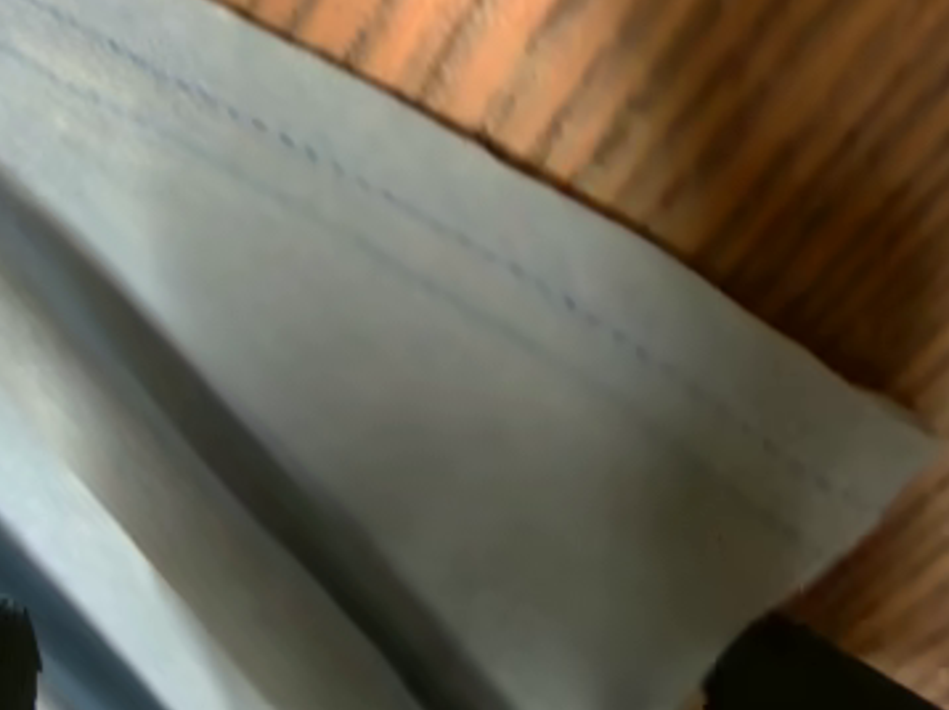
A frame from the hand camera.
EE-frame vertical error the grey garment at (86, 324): Up by 3cm.
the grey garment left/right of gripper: Left.
